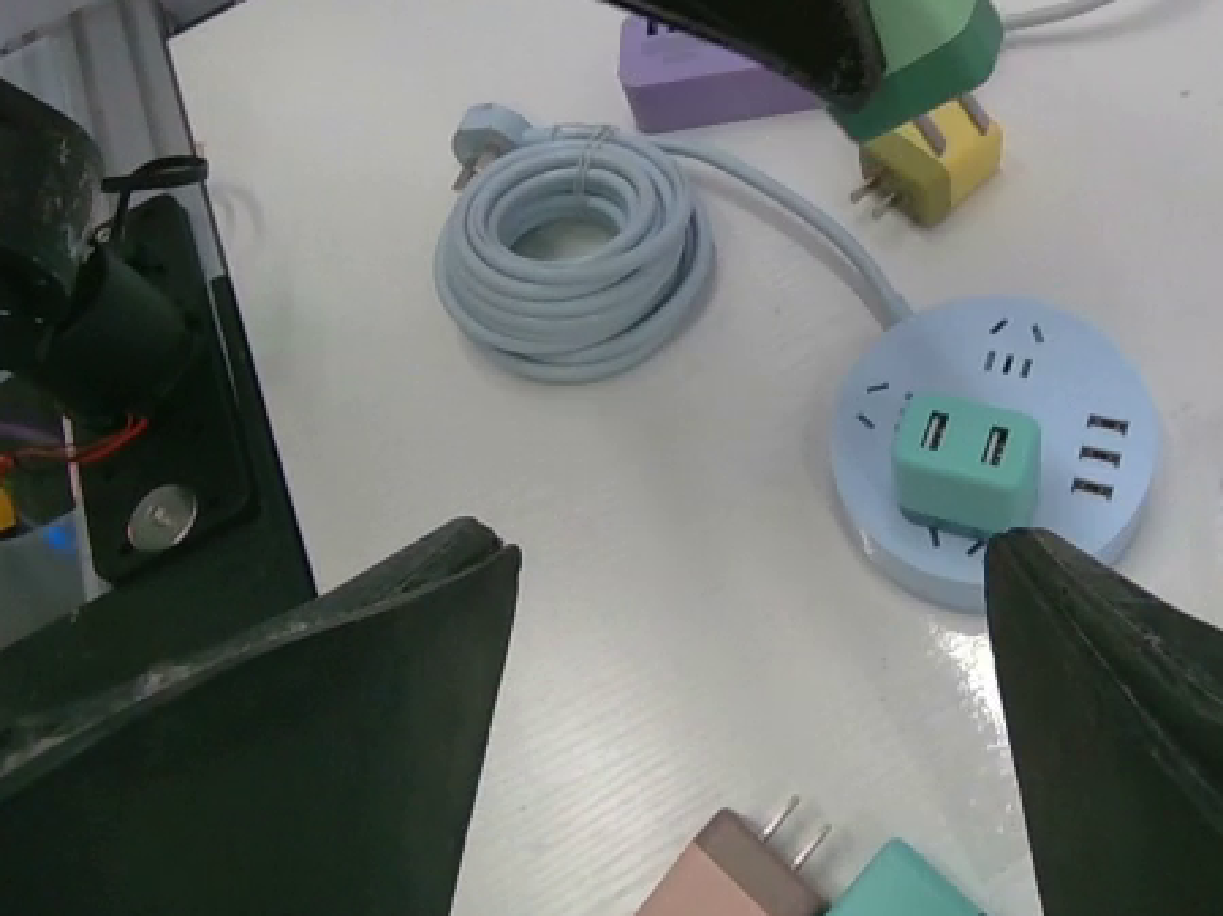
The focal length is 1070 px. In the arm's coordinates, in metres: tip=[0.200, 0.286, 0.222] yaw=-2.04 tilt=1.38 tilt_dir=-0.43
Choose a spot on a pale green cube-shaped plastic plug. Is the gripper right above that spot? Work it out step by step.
Pale green cube-shaped plastic plug: at (968, 458)
Going straight down, the gripper lands at: (889, 798)
Offset right in the picture: about 0.033 m
Offset up in the picture: about 0.078 m
Picture right, in the arm's axes = (cos(yaw), sin(yaw)) = (cos(-2.04), sin(-2.04)) = (-0.452, -0.892)
Picture up, in the arm's axes = (-sin(yaw), cos(yaw)) = (0.892, -0.452)
Move = offset right * picture right + offset up * picture up = 0.033 * (-0.452, -0.892) + 0.078 * (0.892, -0.452) = (0.055, -0.065) m
New position = tip + move = (0.200, 0.286) + (0.055, -0.065) = (0.255, 0.221) m
Distance to move = sqrt(0.055^2 + (-0.065)^2) = 0.085 m
Lined up (within 0.02 m)? 0.085 >= 0.02, so no
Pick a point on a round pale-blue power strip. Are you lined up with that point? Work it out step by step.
Round pale-blue power strip: at (1009, 351)
Going straight down, the gripper lands at: (889, 798)
Offset right in the picture: about 0.051 m
Offset up in the picture: about 0.140 m
Picture right, in the arm's axes = (cos(yaw), sin(yaw)) = (cos(-2.04), sin(-2.04)) = (-0.452, -0.892)
Picture up, in the arm's axes = (-sin(yaw), cos(yaw)) = (0.892, -0.452)
Move = offset right * picture right + offset up * picture up = 0.051 * (-0.452, -0.892) + 0.140 * (0.892, -0.452) = (0.102, -0.109) m
New position = tip + move = (0.200, 0.286) + (0.102, -0.109) = (0.302, 0.177) m
Distance to move = sqrt(0.102^2 + (-0.109)^2) = 0.149 m
Lined up (within 0.02 m)? 0.149 >= 0.02, so no
